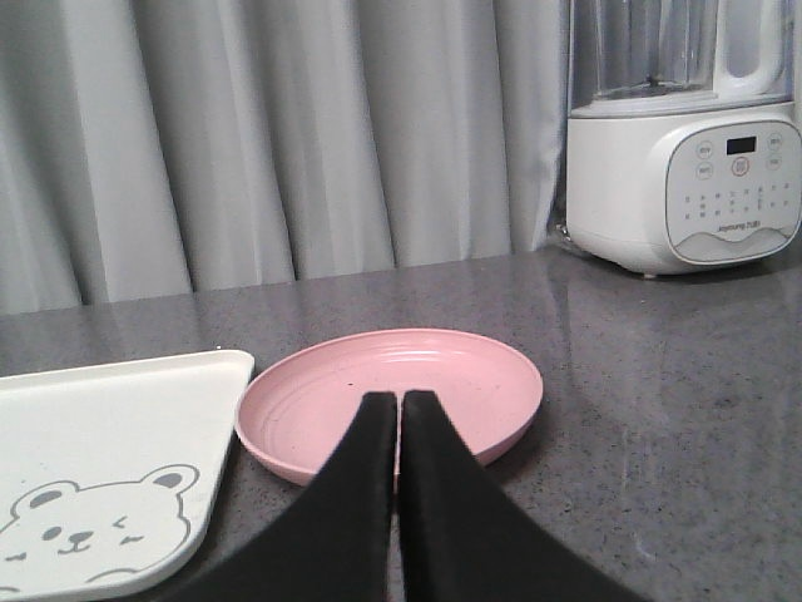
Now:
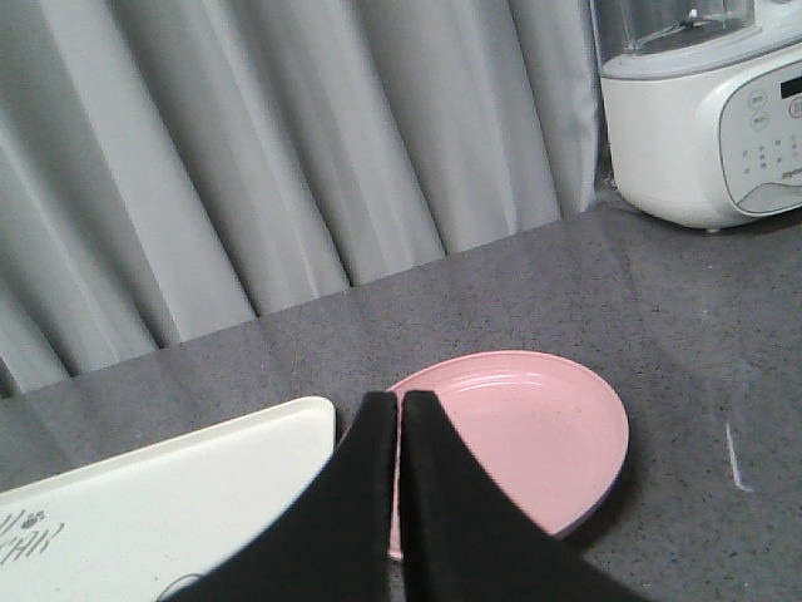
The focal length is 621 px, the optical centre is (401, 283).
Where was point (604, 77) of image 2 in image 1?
[572, 118]
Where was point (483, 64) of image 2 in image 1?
[462, 89]
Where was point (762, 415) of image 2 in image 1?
[671, 410]
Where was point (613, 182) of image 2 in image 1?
[564, 228]
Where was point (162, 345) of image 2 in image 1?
[87, 301]
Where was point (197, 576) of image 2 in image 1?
[69, 483]
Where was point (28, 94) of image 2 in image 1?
[15, 20]
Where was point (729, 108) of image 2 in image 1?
[679, 152]
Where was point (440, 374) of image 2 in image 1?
[368, 343]
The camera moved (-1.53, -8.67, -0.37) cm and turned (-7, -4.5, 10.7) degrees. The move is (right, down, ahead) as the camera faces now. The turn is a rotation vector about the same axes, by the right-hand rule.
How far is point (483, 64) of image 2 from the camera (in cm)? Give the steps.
Same point in image 1: (462, 89)
Lens distortion: small
With the camera's turn undone = (462, 89) rotated by (7, 4.5, -10.7) degrees = (469, -13)
Disparity in y = -13 - 64 = -77 px
Pixels from centre = -13 - 283 = -296 px
Depth = (focal length * move down - pixels from centre * move ahead) / disparity = (621 * (-8.67) - (-296) * (-0.37)) / (-77) = (-5384.07 - 109.52) / (-77) = -5493.59 / (-77) = 71.3 cm
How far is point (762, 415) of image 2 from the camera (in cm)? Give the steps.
Same point in image 1: (671, 410)
Lens distortion: small
With the camera's turn undone = (671, 410) rotated by (7, 4.5, -10.7) degrees = (740, 278)
Disparity in y = 278 - 415 = -137 px
Pixels from centre = 278 - 283 = -5 px
Depth = (focal length * move down - pixels from centre * move ahead) / disparity = (621 * (-8.67) - (-5) * (-0.37)) / (-137) = (-5384.07 - 1.85) / (-137) = -5385.92 / (-137) = 39.3 cm
